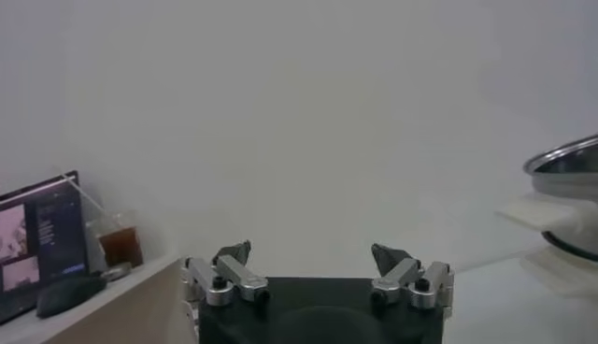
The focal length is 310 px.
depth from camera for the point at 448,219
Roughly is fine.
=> Approximately 61 centimetres.
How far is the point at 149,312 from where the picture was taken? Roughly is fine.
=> Approximately 74 centimetres.
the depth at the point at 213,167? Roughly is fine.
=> Approximately 69 centimetres.
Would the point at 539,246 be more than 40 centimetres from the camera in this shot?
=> Yep.
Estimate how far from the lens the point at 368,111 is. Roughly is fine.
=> Approximately 63 centimetres.
